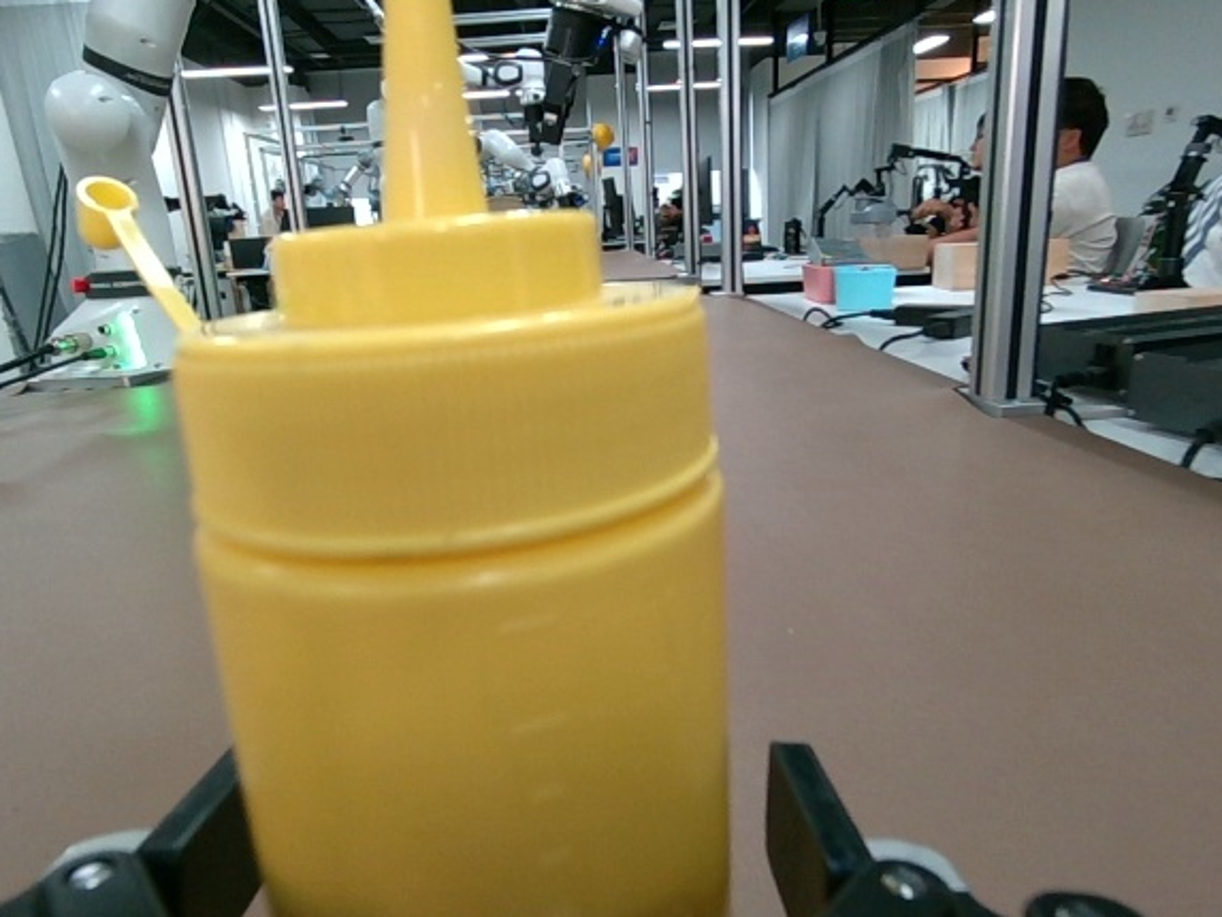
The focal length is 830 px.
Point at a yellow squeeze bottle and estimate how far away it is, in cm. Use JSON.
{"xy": [451, 455], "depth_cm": 7.9}
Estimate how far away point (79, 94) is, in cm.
103.8
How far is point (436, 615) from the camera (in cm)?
8.2
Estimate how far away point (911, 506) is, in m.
0.486
